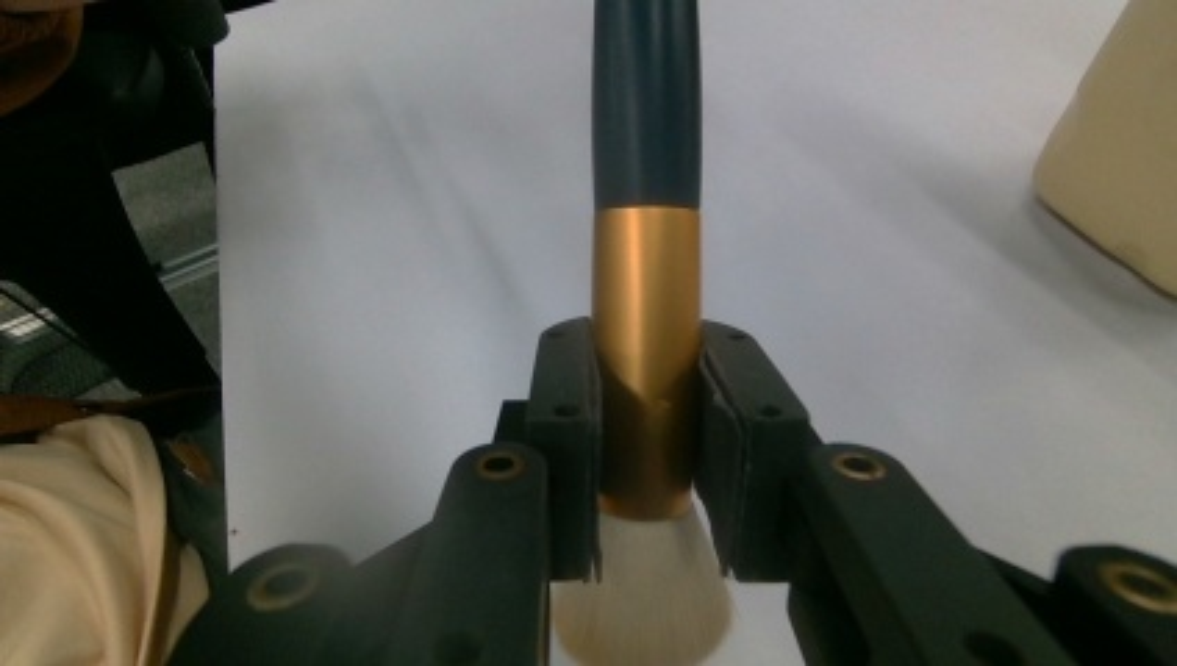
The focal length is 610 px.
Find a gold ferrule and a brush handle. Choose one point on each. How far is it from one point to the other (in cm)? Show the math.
Gold ferrule: pixel (648, 334), depth ≈ 7.6 cm
Brush handle: pixel (648, 117), depth ≈ 7.2 cm
Difference across the image ≈ 2.6 cm
Depth difference = 7.6 - 7.2 = 0.4 cm
Straight-line distance = √(difference across the image² + depth difference²) = √(2.6² + 0.4²) = 2.6 cm
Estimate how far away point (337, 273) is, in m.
0.264
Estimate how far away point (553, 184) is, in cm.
27.9
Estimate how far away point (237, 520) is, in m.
0.202
